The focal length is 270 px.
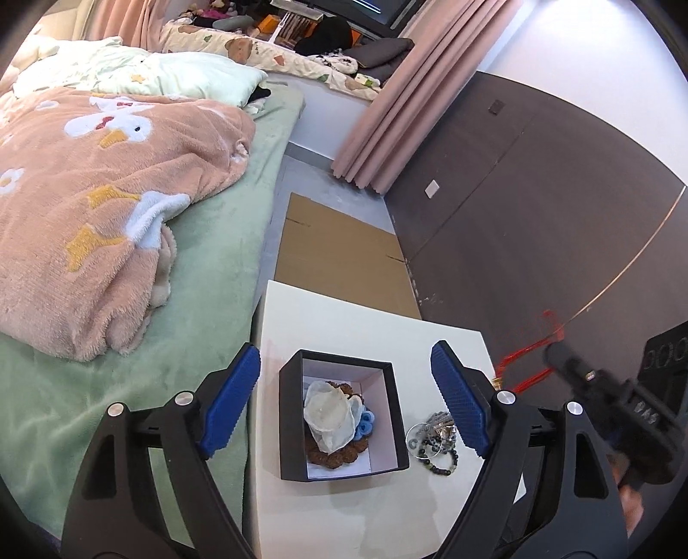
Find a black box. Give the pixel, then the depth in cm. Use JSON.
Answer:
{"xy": [395, 414], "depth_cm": 23.3}

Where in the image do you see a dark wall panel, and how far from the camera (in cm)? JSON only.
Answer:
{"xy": [537, 224], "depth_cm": 75.9}

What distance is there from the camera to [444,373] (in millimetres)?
99

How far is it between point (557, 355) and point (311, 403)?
20.5 cm

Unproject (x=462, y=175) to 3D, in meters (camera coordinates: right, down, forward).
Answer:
(0.608, -0.512, 1.186)

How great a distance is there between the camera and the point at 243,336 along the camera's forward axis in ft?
0.90

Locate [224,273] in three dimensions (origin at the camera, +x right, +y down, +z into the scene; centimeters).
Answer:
(-14.9, -0.2, 30.7)

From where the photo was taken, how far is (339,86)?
1.30 meters

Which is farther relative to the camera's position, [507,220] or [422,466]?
[507,220]

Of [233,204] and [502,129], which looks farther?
[502,129]

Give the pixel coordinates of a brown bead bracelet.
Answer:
(339, 454)

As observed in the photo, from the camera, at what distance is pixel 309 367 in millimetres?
250

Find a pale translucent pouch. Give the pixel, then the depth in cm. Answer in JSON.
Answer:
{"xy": [329, 413], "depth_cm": 21.5}

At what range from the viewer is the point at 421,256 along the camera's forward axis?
1338mm

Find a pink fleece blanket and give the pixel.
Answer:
(99, 207)

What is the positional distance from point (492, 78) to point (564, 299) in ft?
4.38

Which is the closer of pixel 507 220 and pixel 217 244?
pixel 217 244

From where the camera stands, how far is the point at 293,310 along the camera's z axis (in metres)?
0.32

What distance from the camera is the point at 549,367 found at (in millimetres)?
137

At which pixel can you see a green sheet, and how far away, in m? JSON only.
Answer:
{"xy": [223, 241], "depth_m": 0.339}

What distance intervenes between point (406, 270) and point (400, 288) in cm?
17.0

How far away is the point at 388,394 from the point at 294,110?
1.07 m

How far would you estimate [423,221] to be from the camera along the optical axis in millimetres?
1401
